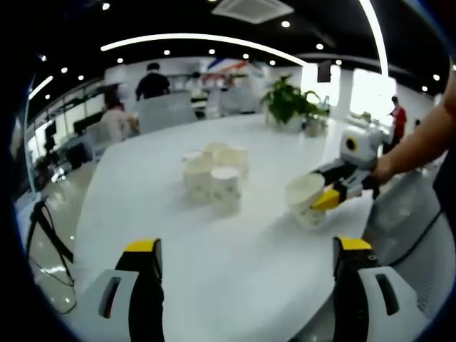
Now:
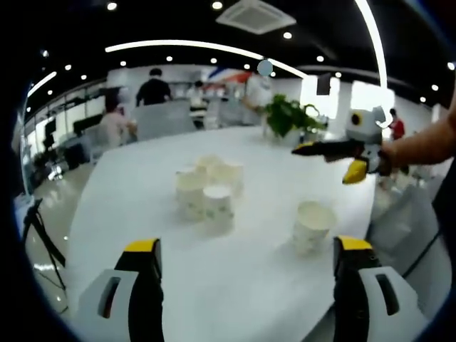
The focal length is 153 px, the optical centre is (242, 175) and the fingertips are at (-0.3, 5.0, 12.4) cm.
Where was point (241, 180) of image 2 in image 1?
[247, 163]
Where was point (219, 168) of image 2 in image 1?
[225, 152]
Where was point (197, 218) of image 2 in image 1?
[205, 200]
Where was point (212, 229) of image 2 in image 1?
[220, 211]
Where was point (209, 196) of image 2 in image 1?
[216, 177]
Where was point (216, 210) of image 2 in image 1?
[224, 191]
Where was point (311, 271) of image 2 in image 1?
[315, 252]
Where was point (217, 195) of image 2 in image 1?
[225, 176]
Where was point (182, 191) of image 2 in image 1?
[190, 174]
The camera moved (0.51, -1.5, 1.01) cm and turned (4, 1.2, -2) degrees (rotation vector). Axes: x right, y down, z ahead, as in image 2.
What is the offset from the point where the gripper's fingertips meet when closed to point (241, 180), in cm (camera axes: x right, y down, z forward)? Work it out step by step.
In image 1: (247, 163)
Lens distortion: small
Corrected for the turn = (247, 163) rotated by (-4, -1.2, 2) degrees = (244, 174)
Disparity in y = 174 − 180 = -6 px, too small to triangulate
Estimated depth ≈ 38.2 cm
Right of the camera ≈ -0.2 cm
Down from the camera ≈ 1.4 cm
From the fingertips = (right, down, depth) − fingertips = (-0.2, 1.4, 38.2) − (-0.3, 5.0, 12.4) = (0.1, -3.6, 25.8) cm
Between the fingers? no
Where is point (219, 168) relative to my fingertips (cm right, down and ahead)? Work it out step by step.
In image 1: (225, 152)
Lens distortion: small
Corrected for the turn = (225, 152) rotated by (-4, -1.2, 2) degrees = (223, 162)
Disparity in y = 162 − 168 = -6 px, too small to triangulate
Estimated depth ≈ 34.4 cm
Right of the camera = (x − centre x) × depth / focal length = (219 − 242) × 34.4 / 153 = -5.2 cm
Down from the camera = (y − centre y) × depth / focal length = (168 − 175) × 34.4 / 153 = -1.6 cm
From the fingertips = (right, down, depth) − fingertips = (-5.2, -1.6, 34.4) − (-0.3, 5.0, 12.4) = (-4.9, -6.6, 22.0) cm
Between the fingers? no
